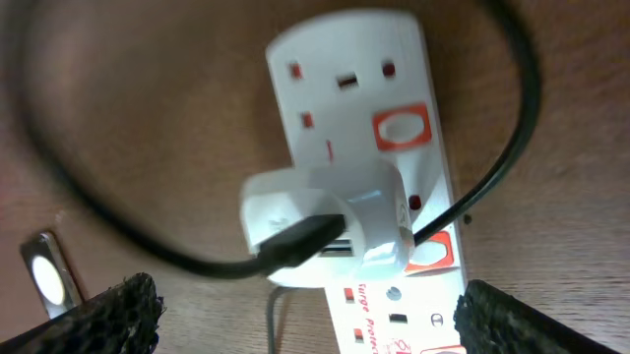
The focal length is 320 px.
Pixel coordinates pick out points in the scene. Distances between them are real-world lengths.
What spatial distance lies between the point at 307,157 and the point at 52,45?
10.14 inches

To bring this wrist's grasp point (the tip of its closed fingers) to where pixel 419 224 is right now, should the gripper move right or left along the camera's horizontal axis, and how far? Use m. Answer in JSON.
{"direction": "right", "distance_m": 0.045}

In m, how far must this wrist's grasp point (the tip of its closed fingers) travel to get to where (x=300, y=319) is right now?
0.125

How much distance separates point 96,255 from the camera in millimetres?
300

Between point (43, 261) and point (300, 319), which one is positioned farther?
point (43, 261)

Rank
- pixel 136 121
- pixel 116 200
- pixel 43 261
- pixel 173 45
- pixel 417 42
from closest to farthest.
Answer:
pixel 417 42 < pixel 173 45 < pixel 136 121 < pixel 116 200 < pixel 43 261

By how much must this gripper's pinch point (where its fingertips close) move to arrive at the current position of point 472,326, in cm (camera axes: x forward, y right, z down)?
(-0.5, 4.6, 0.8)

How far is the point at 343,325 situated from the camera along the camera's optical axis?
16.2 cm

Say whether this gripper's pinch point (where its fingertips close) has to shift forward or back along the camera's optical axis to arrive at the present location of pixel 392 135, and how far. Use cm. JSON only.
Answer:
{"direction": "forward", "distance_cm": 3.5}

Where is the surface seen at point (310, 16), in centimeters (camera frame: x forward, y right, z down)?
(16.0, -0.1, -8.0)

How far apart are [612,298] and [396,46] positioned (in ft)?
0.446

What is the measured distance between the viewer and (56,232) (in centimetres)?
32.4

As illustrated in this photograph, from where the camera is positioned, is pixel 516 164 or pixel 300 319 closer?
pixel 516 164

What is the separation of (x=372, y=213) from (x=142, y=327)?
75 mm

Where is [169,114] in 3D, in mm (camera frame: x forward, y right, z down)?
(217, -97, -42)

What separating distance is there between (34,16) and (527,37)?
0.349 m

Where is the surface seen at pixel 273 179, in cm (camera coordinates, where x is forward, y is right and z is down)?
(12.4, -1.5, 0.1)

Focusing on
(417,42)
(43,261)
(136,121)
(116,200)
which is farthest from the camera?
(43,261)

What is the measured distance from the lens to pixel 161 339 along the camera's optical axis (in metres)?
0.282

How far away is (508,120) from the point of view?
13.3 cm

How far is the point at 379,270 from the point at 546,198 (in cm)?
8.1

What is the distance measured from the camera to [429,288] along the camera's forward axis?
13.7 centimetres

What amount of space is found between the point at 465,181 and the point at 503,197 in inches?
0.67

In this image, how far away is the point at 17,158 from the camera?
0.327m

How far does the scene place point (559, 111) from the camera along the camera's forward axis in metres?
0.125

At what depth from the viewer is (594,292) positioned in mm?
133

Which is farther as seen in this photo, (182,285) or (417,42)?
(182,285)
